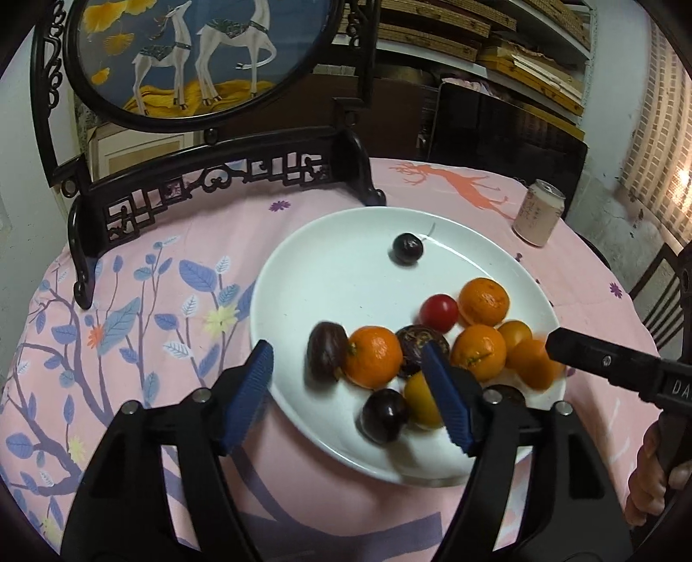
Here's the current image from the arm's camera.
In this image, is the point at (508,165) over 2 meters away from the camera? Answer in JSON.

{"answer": false}

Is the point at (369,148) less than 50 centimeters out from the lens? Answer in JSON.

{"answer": false}

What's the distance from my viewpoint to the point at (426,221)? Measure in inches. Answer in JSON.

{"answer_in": 10.7}

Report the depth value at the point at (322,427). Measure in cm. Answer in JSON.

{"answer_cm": 12.1}

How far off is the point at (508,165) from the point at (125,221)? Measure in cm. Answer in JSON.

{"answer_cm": 127.0}

